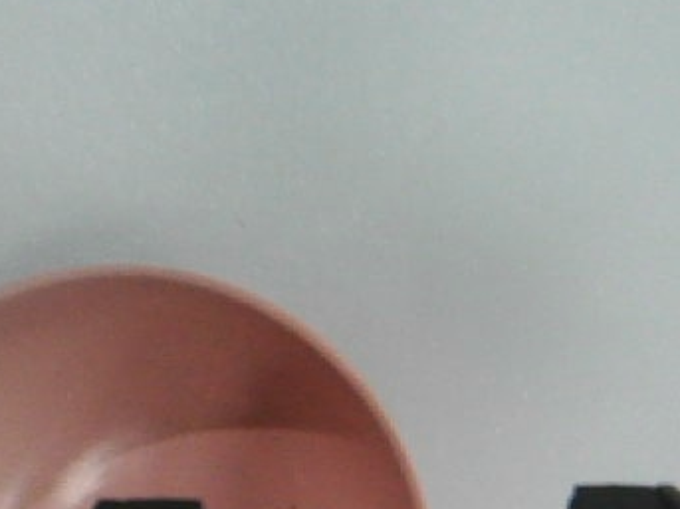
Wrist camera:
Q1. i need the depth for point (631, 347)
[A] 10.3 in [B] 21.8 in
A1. A

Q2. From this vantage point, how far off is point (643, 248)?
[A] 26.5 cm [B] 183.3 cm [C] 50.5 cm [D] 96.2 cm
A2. A

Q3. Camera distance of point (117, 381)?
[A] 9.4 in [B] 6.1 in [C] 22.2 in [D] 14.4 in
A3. A

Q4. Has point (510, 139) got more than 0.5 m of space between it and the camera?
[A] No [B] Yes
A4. A

